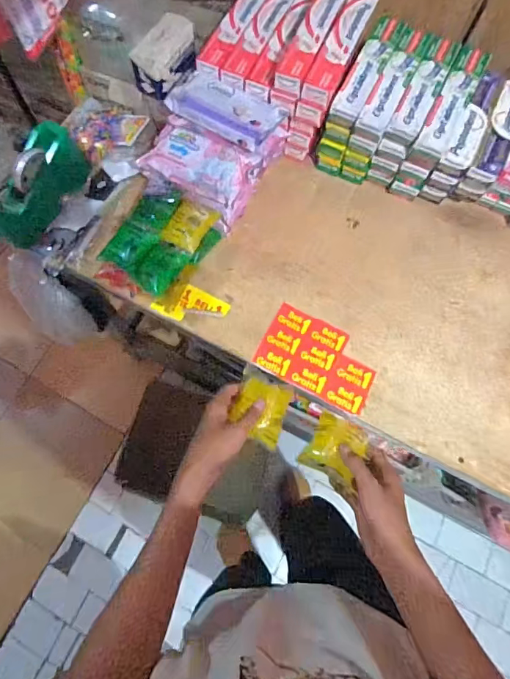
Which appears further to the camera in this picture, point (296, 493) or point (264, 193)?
point (296, 493)

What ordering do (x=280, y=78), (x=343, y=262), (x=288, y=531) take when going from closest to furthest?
(x=280, y=78)
(x=343, y=262)
(x=288, y=531)

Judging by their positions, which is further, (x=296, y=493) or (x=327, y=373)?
(x=296, y=493)

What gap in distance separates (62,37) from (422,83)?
60.2 cm

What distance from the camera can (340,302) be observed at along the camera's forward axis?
72.5 centimetres

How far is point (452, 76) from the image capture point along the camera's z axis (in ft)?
2.218

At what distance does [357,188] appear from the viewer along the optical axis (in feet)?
2.626

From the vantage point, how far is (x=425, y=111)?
2.169ft

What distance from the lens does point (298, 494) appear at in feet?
4.399

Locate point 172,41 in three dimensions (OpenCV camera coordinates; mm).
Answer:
(-137, -494, 656)

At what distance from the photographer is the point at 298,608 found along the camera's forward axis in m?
0.515

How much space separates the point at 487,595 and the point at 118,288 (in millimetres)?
1383

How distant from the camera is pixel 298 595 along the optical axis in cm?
54.4

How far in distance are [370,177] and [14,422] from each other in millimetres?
1316

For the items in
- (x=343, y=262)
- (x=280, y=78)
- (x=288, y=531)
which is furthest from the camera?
(x=288, y=531)

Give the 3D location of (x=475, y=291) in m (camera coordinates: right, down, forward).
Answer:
(0.358, -0.085, 0.742)

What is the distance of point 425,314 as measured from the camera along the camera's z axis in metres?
0.726

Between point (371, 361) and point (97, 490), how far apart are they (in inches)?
41.14

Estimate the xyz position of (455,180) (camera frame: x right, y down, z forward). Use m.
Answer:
(0.323, -0.263, 0.711)

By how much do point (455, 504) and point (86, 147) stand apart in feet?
3.989

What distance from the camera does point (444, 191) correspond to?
743mm

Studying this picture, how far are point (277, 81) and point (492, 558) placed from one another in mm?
1426
